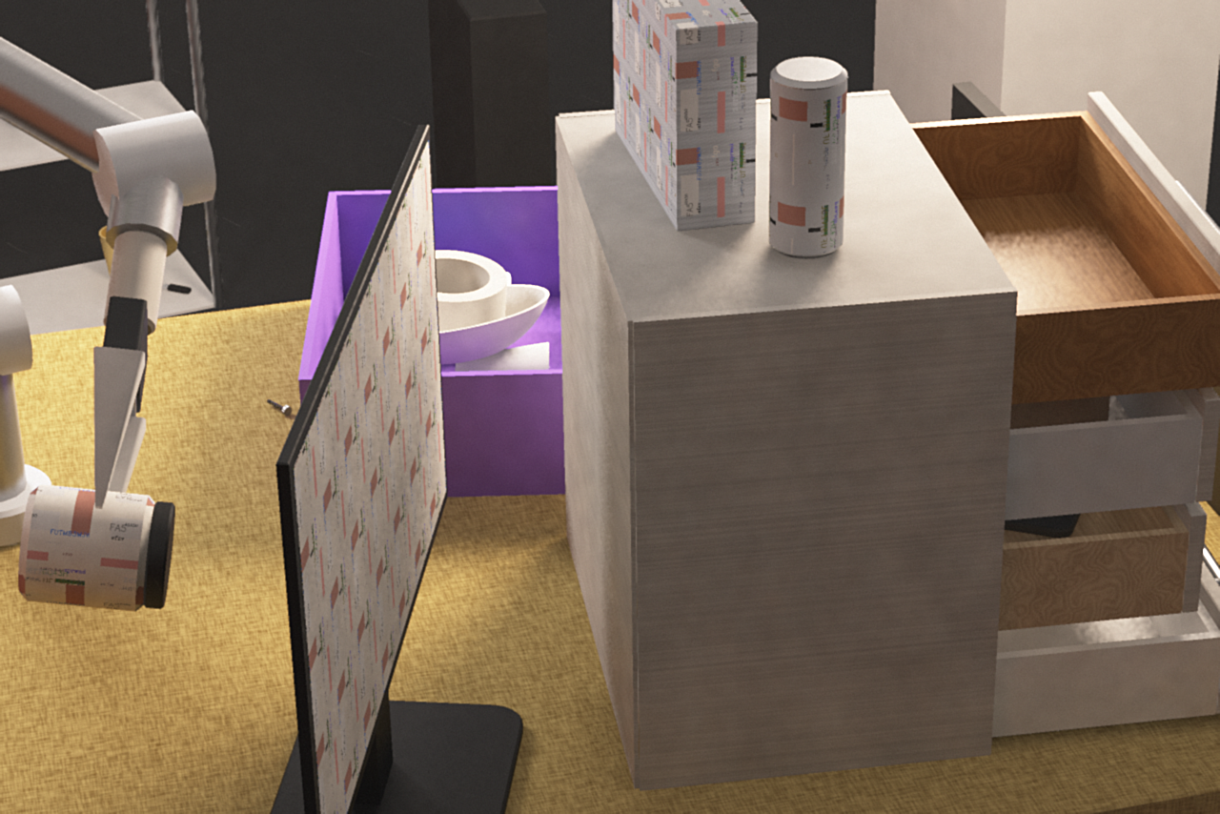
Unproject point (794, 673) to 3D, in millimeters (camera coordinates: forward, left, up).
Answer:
(2041, -135, -194)

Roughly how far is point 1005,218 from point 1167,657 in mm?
384

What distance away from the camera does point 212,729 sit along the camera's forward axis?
214.8cm

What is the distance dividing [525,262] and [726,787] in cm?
84.9

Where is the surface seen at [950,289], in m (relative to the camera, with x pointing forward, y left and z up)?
(1.925, -0.235, 0.081)

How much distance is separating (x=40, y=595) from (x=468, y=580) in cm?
41.1

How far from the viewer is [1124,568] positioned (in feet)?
6.747

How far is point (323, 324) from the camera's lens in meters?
2.572

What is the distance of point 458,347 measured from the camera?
249.5 centimetres

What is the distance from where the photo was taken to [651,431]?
1.928 m

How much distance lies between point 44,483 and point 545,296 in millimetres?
480

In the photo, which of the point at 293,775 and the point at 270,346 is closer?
the point at 293,775

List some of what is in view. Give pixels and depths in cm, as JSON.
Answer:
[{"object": "can", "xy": [807, 157], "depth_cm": 193.1}]

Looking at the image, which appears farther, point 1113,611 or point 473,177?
point 473,177

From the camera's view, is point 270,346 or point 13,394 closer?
point 13,394

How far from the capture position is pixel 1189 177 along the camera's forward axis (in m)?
4.440

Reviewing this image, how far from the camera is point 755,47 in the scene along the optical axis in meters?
1.963

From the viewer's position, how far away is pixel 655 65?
2.020 metres
